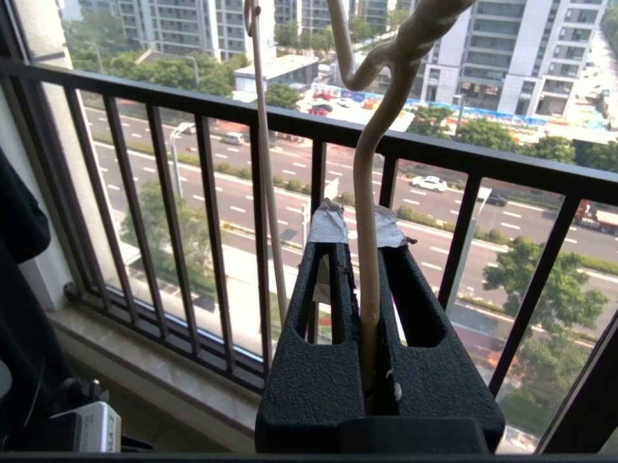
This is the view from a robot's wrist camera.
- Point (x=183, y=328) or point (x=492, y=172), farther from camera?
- point (x=183, y=328)
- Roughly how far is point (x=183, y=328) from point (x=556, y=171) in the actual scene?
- approx. 1011 millimeters
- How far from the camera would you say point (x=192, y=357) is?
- approx. 1119 millimeters
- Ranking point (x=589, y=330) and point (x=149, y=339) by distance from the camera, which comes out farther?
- point (x=149, y=339)
